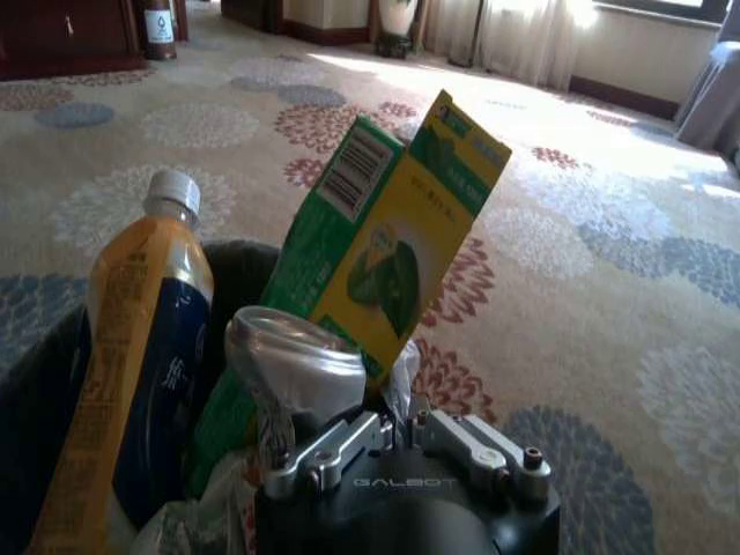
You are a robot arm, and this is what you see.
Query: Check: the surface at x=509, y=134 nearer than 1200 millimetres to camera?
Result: No.
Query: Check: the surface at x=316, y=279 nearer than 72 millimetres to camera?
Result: No.
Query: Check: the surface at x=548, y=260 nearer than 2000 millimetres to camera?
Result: Yes.
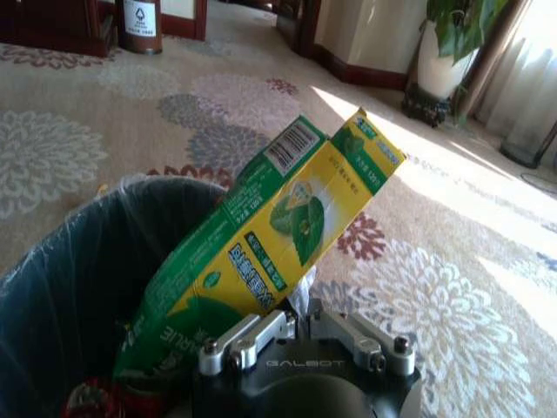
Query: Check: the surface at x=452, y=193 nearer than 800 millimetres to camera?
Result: No.
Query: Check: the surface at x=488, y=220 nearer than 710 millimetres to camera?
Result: No.
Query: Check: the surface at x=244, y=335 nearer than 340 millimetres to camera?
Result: Yes.
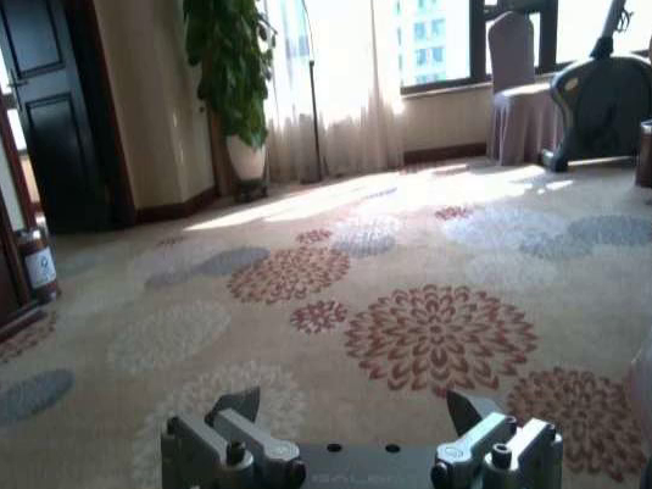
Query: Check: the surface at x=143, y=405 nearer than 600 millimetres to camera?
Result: No.
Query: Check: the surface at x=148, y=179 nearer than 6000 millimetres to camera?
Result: Yes.
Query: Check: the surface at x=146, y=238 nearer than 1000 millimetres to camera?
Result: No.
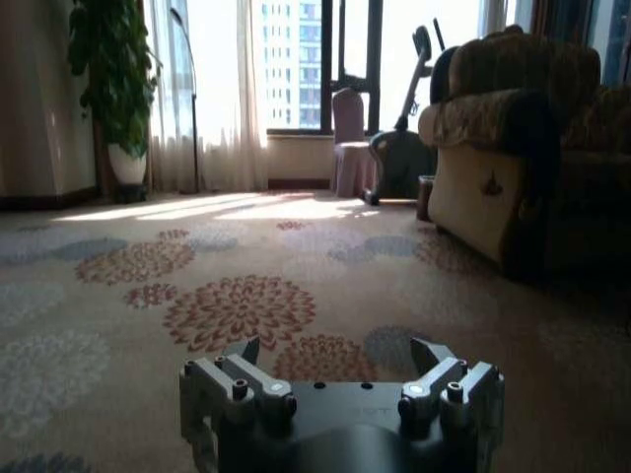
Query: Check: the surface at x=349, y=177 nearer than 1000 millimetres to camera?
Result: No.
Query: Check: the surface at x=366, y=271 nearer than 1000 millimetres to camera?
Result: No.
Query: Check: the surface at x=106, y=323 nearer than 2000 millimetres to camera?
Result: Yes.
